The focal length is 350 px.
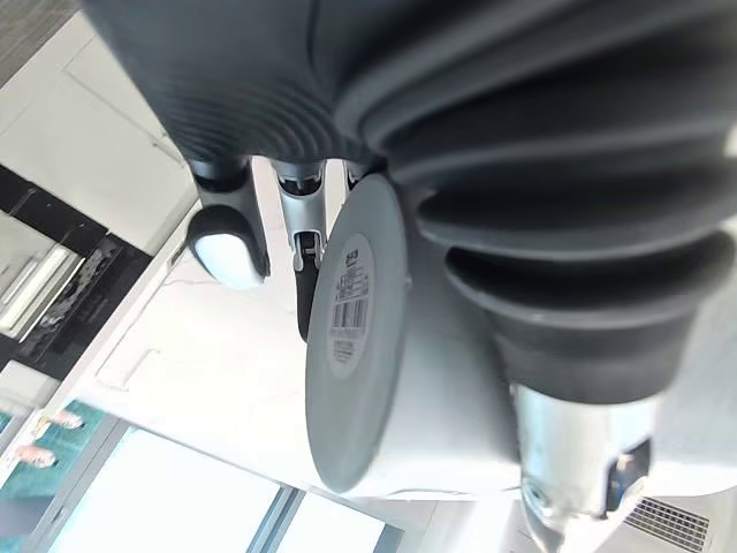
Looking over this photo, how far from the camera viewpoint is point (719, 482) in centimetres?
8.6

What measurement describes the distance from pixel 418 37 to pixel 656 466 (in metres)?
0.100

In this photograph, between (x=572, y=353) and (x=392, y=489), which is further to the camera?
(x=392, y=489)

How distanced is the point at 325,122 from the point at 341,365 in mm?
60

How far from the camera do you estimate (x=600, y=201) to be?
4.6 cm

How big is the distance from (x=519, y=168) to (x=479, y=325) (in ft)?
0.110

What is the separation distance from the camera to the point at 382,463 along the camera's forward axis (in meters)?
0.075

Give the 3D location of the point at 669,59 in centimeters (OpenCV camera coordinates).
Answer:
(3.4, -2.6, 4.0)

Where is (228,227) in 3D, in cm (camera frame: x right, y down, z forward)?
(-5.0, -1.9, 11.6)

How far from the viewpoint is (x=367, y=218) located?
0.292ft

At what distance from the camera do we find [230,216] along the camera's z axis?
0.117 metres

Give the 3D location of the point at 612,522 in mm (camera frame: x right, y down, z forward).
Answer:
(49, 50, 72)

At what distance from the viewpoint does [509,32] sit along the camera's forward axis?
0.132 feet

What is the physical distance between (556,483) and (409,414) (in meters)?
0.033

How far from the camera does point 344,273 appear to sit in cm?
10.0

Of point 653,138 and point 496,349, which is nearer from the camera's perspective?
point 653,138

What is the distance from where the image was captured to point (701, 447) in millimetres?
80

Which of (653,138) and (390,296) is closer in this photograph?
(653,138)

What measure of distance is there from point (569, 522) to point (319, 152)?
9.8 cm

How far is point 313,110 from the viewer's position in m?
0.068
